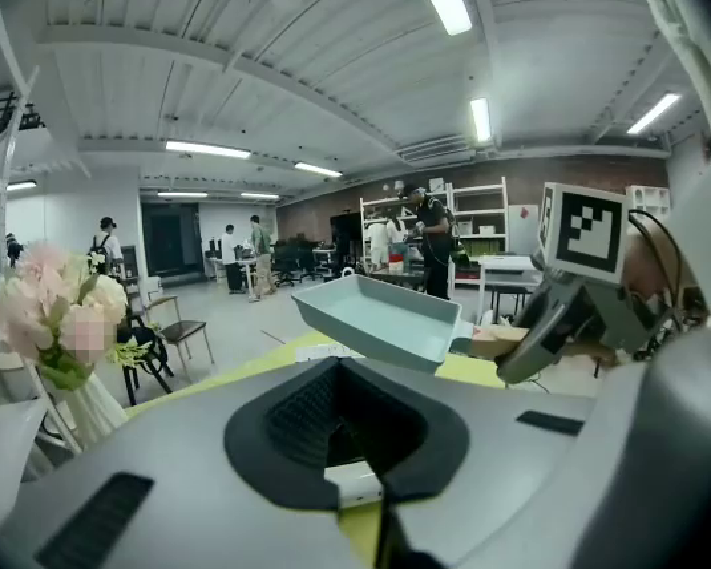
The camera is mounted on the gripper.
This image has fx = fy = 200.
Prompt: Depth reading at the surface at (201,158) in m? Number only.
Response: 2.69

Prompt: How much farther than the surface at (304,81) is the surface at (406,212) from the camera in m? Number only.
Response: 2.55

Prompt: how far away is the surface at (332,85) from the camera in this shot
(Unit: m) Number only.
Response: 1.65

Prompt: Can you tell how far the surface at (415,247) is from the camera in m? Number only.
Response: 3.93

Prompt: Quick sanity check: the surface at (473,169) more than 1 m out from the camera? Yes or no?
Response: yes

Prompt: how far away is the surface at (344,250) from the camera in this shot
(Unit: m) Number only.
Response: 4.89

